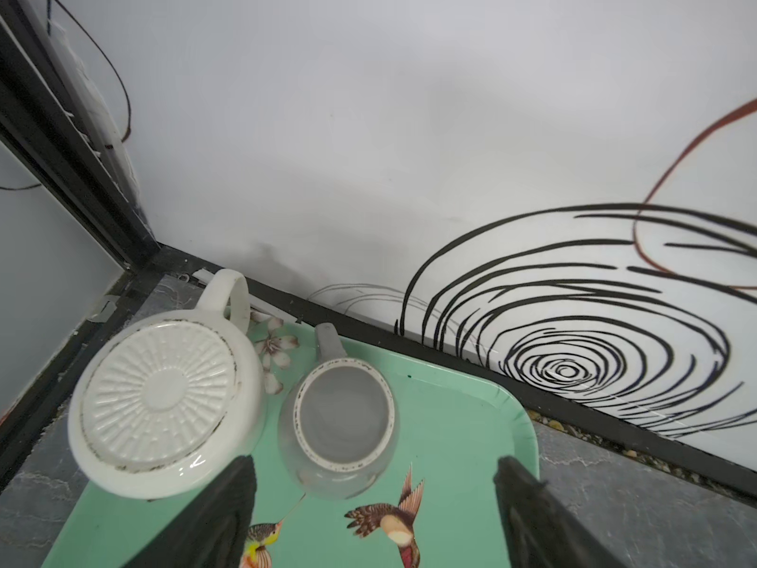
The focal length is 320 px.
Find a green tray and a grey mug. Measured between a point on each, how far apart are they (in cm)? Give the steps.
Green tray: pixel (465, 422), depth ≈ 27.2 cm
Grey mug: pixel (339, 411), depth ≈ 16.5 cm
Gap in the image plane ≈ 10.7 cm
Depth gap = 27.2 - 16.5 = 10.7 cm
Straight-line distance = √(gap in the image plane² + depth gap²) = √(10.7² + 10.7²) = 15.1 cm
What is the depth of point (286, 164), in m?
0.218
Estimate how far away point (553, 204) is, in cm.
18.0
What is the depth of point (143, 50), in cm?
18.7
